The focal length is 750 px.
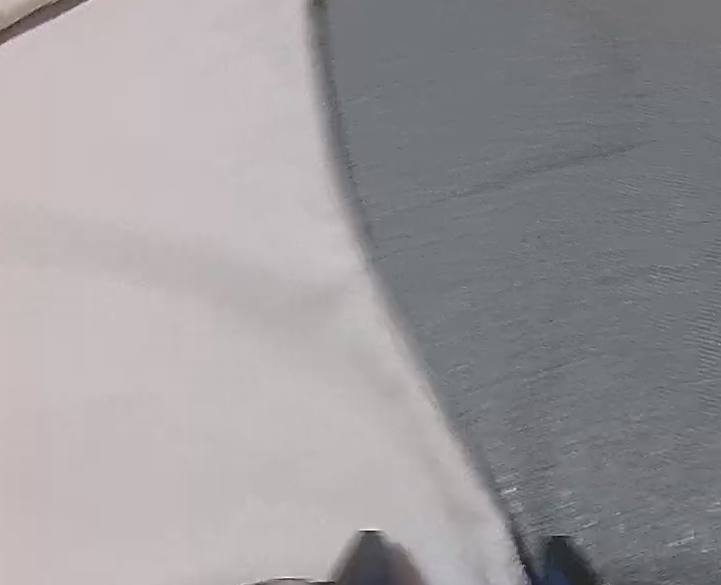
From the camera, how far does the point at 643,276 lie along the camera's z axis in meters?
0.192

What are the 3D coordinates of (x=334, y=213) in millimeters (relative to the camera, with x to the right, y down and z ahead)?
(-8, -24, 231)

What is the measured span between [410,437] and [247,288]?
0.071 m

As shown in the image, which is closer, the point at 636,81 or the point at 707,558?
the point at 707,558

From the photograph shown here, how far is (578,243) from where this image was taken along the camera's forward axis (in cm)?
20.3

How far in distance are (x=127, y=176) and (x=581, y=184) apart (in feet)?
0.518

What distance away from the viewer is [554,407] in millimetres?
181

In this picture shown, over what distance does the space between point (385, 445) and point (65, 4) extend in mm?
284

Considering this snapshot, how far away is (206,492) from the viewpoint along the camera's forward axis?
19.8cm

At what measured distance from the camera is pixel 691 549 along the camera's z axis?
6.09 inches

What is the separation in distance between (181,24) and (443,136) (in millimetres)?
136

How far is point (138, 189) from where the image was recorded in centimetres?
26.0

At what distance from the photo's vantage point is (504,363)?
0.192 meters

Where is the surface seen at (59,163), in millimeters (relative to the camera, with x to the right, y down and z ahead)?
(-120, -52, 280)

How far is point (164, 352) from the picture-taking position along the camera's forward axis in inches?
8.83

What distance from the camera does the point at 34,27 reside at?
1.105 ft

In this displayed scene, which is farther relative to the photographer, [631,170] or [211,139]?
[211,139]

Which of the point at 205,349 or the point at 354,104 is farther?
the point at 354,104

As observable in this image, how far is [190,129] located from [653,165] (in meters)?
0.160

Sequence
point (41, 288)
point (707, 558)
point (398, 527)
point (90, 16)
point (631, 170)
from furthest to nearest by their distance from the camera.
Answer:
point (90, 16), point (41, 288), point (631, 170), point (398, 527), point (707, 558)

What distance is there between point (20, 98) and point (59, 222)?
0.086 metres

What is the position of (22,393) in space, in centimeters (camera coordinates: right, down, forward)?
(-11.4, 3.1, 23.4)

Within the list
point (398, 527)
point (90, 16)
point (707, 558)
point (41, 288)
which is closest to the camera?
point (707, 558)
